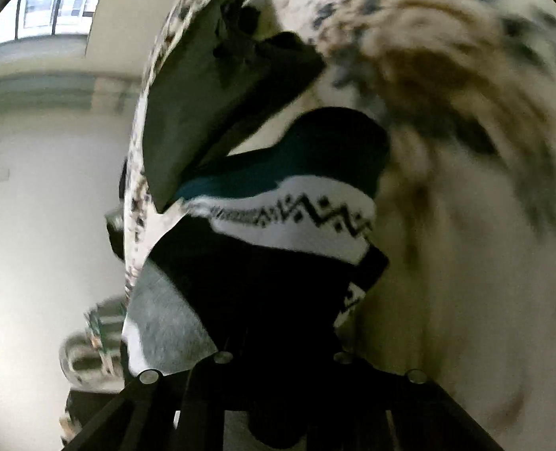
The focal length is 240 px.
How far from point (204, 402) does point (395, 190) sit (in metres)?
0.132

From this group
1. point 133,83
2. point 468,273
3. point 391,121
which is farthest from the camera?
point 133,83

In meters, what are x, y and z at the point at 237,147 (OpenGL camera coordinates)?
(-0.038, 0.075, -0.221)

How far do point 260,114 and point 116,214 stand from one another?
62.76 inches

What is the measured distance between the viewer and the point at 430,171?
106 mm

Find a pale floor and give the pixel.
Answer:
[26,216]

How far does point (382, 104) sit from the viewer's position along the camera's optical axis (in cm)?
12.4

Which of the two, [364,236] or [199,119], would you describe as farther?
[199,119]

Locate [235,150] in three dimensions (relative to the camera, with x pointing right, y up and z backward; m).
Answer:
(-0.041, 0.073, -0.224)

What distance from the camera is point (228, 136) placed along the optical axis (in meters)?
0.205

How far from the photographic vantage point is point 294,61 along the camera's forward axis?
0.151 metres

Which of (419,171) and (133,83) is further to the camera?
(133,83)

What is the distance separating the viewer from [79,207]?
1388 millimetres

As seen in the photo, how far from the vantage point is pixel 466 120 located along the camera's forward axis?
0.087 m

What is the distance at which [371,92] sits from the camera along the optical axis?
12.9 cm

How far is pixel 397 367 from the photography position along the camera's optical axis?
0.113 m

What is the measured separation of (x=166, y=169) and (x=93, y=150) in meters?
1.885

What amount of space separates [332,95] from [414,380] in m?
0.171
